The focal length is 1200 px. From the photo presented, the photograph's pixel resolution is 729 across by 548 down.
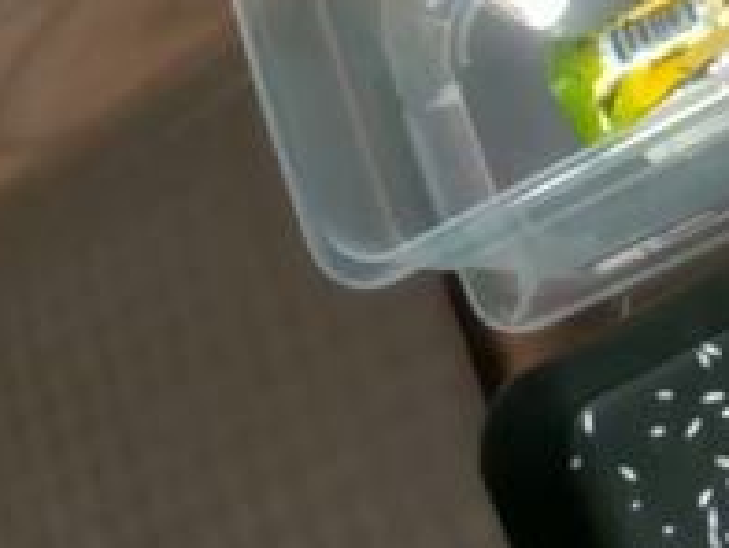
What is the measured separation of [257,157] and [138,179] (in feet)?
0.194

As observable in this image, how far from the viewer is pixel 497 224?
0.296 metres

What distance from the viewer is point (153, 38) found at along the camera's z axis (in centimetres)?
50.5

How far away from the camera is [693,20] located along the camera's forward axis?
317 millimetres

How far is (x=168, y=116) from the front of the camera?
19.45 inches

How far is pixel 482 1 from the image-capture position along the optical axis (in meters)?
0.409

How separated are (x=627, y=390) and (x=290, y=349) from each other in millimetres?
132

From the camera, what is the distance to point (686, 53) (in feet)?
1.045

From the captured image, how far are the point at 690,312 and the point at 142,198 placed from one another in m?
0.237

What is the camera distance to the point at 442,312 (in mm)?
408

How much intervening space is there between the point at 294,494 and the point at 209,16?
7.52 inches

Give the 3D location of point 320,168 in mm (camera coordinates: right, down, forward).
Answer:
(-10, -28, 327)

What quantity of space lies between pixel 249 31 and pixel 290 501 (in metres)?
0.179

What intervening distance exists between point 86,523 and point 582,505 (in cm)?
21.2

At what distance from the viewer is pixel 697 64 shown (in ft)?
1.044

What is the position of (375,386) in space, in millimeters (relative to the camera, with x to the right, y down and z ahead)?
(6, 39, 421)

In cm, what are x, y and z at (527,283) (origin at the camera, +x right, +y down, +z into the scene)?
(5.4, 0.3, 38.8)

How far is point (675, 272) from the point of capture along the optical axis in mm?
362
